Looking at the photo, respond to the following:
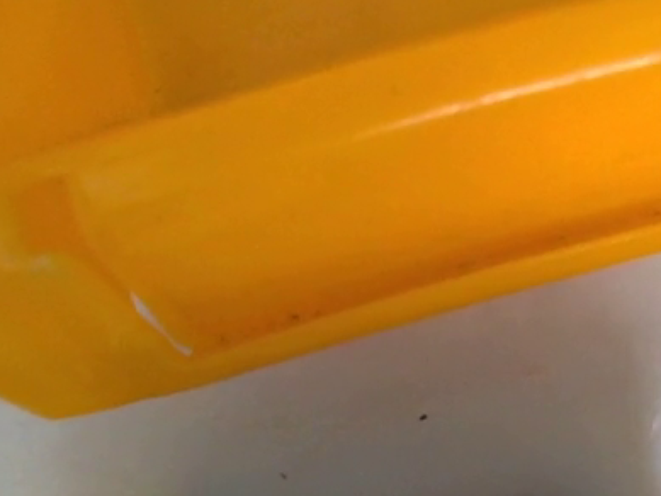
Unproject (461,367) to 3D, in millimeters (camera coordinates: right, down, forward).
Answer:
(18, 16, 89)

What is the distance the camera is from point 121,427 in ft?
0.30

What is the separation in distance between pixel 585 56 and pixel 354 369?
0.06 meters

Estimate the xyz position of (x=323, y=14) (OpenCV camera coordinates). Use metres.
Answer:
(-0.001, -0.027, 0.082)

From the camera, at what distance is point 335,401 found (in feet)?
0.30

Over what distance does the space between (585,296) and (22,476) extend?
80 mm

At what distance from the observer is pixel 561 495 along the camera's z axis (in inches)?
3.57

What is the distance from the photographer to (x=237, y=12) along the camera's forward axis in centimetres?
8.3

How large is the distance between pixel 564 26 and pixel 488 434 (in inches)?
2.42

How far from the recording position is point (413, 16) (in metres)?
0.08

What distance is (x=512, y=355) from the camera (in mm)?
89

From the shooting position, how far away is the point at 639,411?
8.9 centimetres

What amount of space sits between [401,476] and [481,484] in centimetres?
1.2

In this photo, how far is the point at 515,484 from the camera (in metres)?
0.09

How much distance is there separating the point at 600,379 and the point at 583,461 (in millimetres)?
12

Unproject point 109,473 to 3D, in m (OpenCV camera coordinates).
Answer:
(-0.030, 0.031, 0.092)

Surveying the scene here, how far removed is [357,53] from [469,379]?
45mm

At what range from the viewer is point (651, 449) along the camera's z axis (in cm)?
9.0
